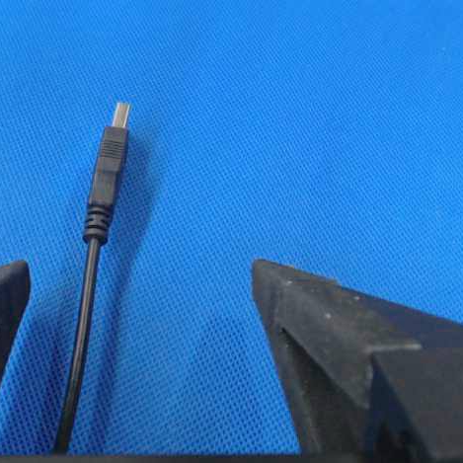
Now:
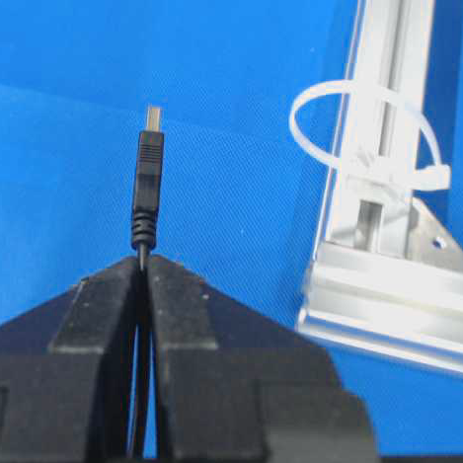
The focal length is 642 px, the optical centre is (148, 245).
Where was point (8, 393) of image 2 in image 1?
on the gripper
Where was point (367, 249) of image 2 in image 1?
out of view
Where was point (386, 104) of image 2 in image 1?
out of view
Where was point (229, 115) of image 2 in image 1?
out of view
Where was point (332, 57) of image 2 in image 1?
out of view
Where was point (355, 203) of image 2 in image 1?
out of view
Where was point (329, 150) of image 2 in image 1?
out of view
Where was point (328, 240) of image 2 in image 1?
out of view
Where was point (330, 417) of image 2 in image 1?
on the gripper
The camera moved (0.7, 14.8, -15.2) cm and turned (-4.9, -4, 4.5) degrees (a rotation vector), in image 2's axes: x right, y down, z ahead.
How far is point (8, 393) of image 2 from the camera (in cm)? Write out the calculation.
Match in image 1: it moves with the camera, so can't triangulate
Estimated depth ≈ 7.2 cm
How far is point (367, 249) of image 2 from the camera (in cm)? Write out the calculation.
Match in image 1: out of view, so can't triangulate
Estimated depth ≈ 23.1 cm
